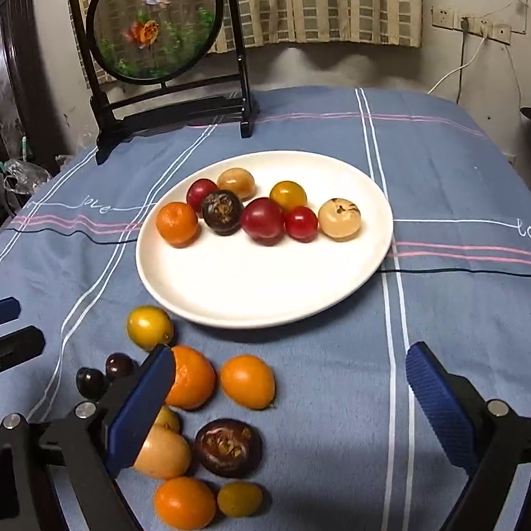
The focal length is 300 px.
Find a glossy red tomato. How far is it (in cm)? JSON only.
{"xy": [300, 220], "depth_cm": 28.3}
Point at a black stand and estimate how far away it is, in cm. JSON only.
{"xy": [241, 105], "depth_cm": 52.8}
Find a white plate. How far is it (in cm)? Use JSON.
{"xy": [221, 282], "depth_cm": 27.1}
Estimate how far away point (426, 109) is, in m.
0.502
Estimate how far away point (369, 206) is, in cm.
30.2
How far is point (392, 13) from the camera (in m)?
0.698
